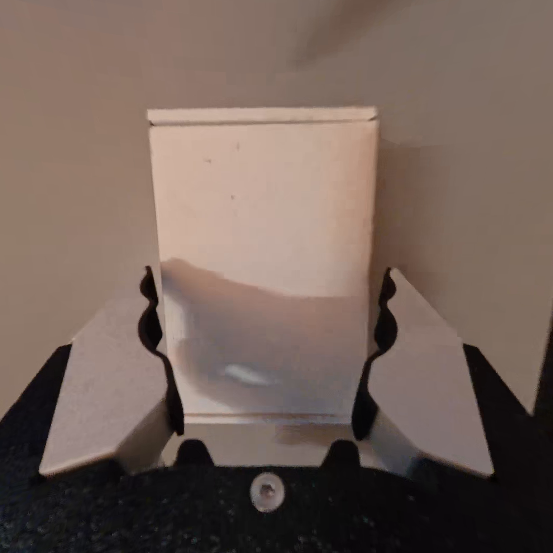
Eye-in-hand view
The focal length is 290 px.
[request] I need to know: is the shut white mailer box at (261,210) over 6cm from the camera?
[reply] yes
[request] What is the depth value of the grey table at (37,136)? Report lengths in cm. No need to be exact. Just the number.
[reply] 19
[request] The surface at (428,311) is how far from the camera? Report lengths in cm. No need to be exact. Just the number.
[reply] 10
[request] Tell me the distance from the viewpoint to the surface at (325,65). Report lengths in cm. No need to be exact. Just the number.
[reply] 18
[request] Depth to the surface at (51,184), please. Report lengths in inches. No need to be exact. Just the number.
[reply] 8
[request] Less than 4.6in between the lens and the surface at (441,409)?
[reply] yes
